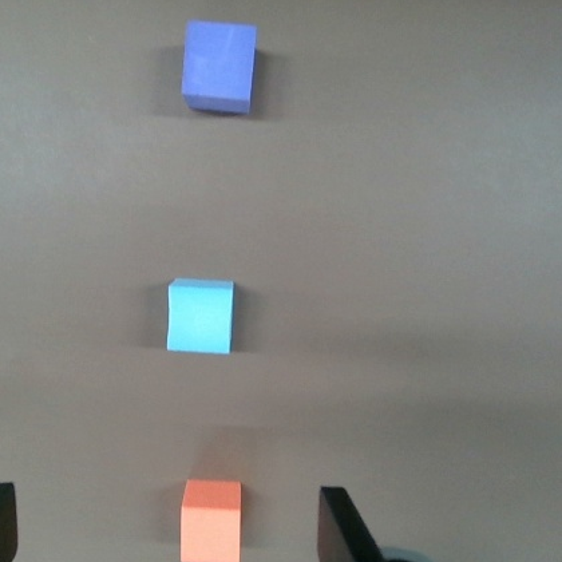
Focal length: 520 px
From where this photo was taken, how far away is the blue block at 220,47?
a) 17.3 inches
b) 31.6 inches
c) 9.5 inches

a

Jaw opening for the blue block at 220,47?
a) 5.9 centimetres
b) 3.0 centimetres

a

